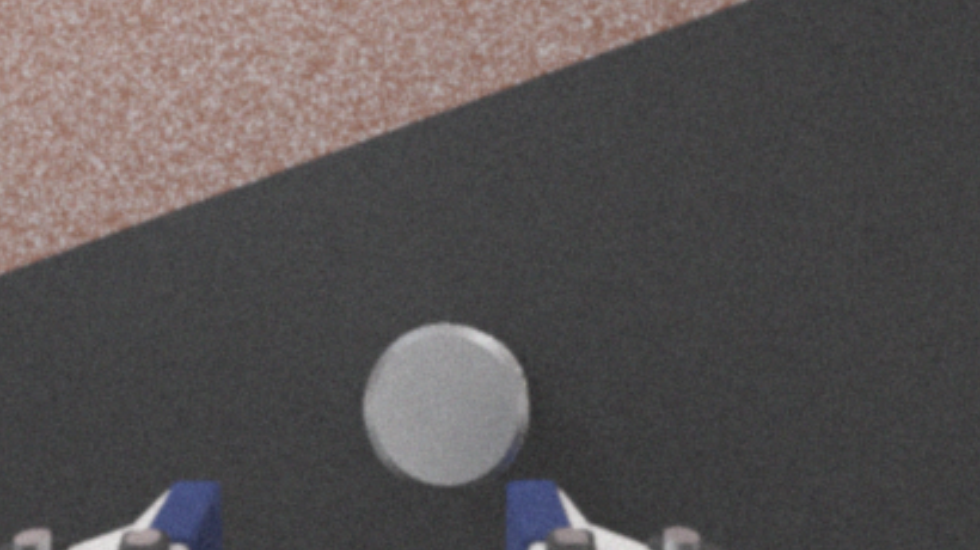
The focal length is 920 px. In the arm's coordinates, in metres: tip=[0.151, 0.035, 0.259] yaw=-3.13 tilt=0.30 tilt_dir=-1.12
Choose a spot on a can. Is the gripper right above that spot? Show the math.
Can: pixel (445, 410)
Going straight down, the gripper lands at: (457, 428)
Gap right in the image: about -0.005 m
Gap up in the image: about 0.007 m
Image right, in the arm's axes = (cos(yaw), sin(yaw)) = (cos(-3.13), sin(-3.13)) = (-1.000, -0.012)
Image up, in the arm's axes = (-sin(yaw), cos(yaw)) = (0.012, -1.000)
Move = gap right * image right + gap up * image up = -0.005 * (-1.000, -0.012) + 0.007 * (0.012, -1.000) = (0.005, -0.007) m
New position = tip + move = (0.151, 0.035) + (0.005, -0.007) = (0.156, 0.028) m
Length of the move = sqrt(0.005^2 + (-0.007)^2) = 0.009 m
Lined up (within 0.02 m)? 0.009 < 0.02, so yes
